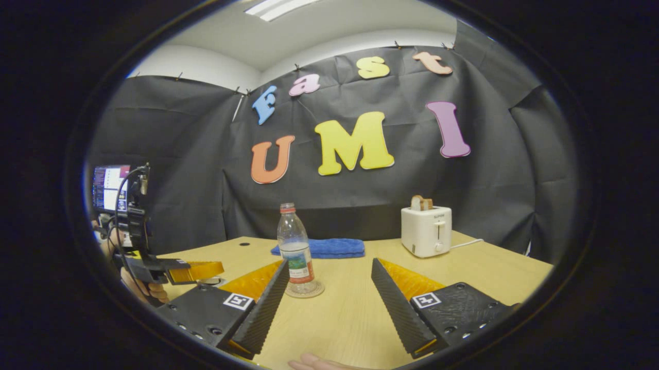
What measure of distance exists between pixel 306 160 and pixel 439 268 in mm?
773

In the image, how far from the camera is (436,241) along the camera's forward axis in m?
0.388

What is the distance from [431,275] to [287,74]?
1.680 meters

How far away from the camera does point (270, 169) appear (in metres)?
0.928

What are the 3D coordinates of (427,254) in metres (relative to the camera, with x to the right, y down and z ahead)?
(0.288, 0.220, 0.399)

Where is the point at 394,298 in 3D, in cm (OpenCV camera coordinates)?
(4.0, 7.8, 7.7)

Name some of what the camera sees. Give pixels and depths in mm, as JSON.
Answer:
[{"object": "folded blue towel", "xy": [329, 247], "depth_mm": 576}, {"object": "white toaster", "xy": [426, 231], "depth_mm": 403}]

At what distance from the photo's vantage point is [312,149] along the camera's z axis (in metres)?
0.830

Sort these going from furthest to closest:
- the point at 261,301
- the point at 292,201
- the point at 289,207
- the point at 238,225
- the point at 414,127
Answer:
the point at 238,225, the point at 292,201, the point at 414,127, the point at 289,207, the point at 261,301

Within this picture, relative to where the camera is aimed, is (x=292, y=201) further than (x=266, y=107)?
No

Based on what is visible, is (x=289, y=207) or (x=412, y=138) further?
(x=412, y=138)

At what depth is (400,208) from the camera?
645 millimetres

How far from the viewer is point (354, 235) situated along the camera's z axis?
0.727m

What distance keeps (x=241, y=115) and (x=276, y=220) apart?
111.7 centimetres

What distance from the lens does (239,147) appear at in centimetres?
111.2

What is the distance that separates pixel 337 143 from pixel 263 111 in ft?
2.513

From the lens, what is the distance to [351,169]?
29.07 inches

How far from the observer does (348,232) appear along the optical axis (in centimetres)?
73.2
